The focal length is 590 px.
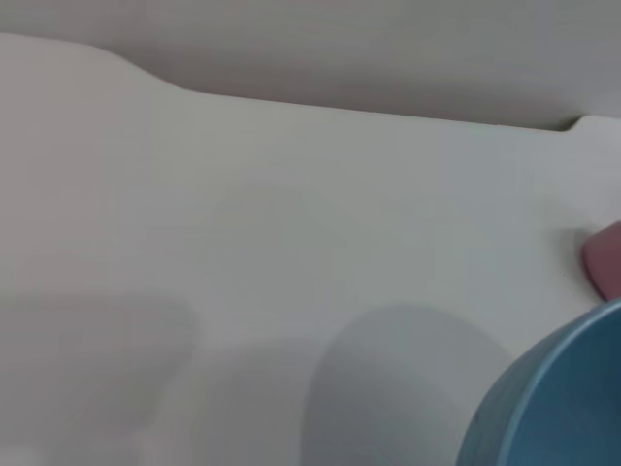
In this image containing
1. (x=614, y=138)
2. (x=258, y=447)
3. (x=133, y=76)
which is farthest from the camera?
(x=614, y=138)

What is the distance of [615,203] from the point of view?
0.45m

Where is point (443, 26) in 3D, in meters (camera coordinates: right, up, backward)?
(0.085, 0.127, -0.361)

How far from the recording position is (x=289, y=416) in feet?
0.81

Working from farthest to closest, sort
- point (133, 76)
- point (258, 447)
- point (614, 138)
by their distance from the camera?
point (614, 138), point (133, 76), point (258, 447)

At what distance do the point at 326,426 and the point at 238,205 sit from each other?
0.374 feet

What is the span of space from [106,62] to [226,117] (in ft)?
0.22

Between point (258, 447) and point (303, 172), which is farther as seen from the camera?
point (303, 172)

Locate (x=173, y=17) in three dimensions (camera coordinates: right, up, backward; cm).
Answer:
(-6.6, 11.1, -30.3)

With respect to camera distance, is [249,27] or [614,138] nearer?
[249,27]

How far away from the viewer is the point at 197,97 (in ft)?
1.06

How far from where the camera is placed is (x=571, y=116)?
500 mm

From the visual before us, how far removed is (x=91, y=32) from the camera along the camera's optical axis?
29.9 cm

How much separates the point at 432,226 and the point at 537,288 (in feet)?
0.25

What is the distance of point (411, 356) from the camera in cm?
29.1

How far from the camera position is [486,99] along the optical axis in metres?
0.44

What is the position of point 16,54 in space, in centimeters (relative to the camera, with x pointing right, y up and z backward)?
(-13.8, 8.7, -28.5)

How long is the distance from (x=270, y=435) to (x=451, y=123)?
26.5 cm

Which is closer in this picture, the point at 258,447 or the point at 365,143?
the point at 258,447

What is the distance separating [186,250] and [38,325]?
7.0 centimetres

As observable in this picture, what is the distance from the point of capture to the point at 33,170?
257mm

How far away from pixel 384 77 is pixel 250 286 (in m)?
0.19

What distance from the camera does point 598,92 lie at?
47.8 cm
